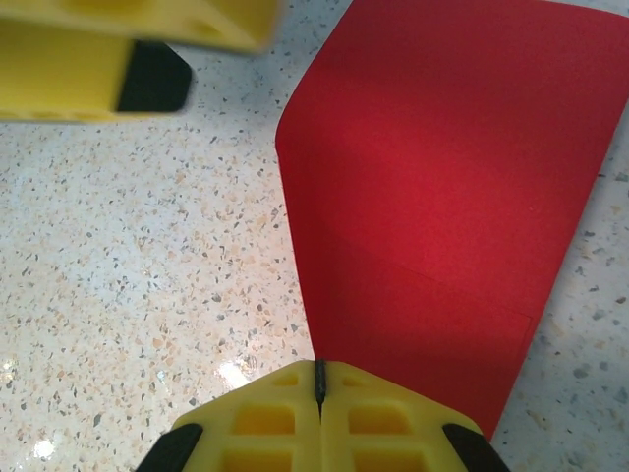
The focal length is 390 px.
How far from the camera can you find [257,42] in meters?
0.063

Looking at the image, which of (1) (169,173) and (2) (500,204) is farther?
(1) (169,173)

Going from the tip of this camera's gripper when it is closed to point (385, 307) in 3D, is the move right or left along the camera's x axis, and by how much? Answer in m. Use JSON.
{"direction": "right", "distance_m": 0.022}

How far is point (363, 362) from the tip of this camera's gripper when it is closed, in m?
0.035

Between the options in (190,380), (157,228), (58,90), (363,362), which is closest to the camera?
(58,90)

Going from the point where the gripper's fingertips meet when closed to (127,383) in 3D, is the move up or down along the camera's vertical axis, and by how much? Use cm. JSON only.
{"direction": "down", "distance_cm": 2.5}

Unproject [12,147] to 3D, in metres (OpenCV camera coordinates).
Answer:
(-0.202, -0.062, 0.253)

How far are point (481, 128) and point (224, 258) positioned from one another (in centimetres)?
10.9

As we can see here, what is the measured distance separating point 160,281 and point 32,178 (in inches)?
5.30

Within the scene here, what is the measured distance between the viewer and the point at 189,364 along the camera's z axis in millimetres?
151

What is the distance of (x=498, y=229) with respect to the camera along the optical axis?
120 millimetres

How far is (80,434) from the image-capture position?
161mm

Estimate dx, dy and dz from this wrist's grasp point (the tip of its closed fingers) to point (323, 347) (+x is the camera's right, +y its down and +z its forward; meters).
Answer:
(0.001, 0.002, 0.039)

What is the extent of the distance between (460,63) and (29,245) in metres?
0.236

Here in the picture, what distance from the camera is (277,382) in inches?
3.09

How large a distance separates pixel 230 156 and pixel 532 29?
12.7 centimetres

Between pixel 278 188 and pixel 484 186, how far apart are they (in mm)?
79

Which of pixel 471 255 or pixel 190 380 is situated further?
pixel 190 380

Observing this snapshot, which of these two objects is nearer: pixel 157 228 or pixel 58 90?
pixel 58 90

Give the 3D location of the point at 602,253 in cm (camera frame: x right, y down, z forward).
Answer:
(8.3, 0.4, 11.0)

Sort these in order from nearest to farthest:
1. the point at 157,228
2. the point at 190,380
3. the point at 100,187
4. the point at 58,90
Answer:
the point at 58,90 < the point at 190,380 < the point at 157,228 < the point at 100,187

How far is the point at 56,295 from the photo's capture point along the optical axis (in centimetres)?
19.3

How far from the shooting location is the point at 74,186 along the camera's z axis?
215 mm

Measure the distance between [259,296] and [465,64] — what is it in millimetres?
115

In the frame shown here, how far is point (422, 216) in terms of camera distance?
131 mm

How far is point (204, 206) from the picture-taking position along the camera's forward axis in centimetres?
17.3

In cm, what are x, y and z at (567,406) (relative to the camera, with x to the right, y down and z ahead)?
(6.8, 4.5, 10.2)
